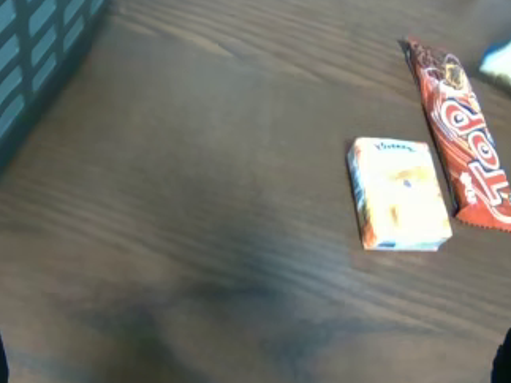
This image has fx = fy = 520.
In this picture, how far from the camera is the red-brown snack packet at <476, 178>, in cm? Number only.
35.8
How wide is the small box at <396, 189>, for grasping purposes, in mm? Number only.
58
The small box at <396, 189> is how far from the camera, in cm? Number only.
33.4
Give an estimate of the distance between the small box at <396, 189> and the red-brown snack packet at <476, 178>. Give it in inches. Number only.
2.7
